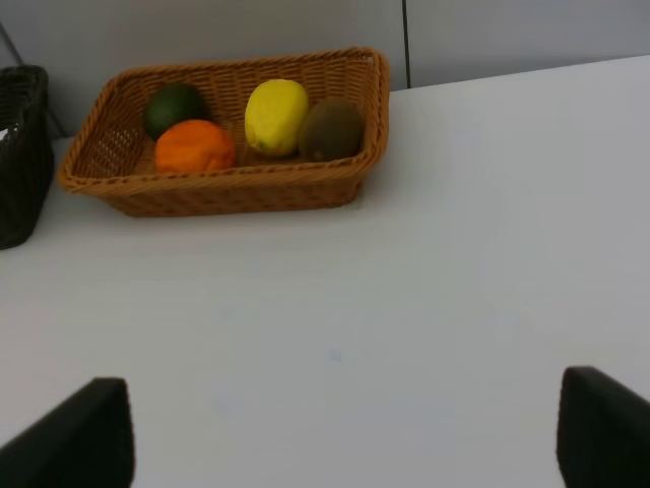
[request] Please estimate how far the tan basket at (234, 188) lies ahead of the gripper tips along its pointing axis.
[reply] Looks like 15.0 in.
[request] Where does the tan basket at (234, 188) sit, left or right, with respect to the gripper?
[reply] I'm going with left.
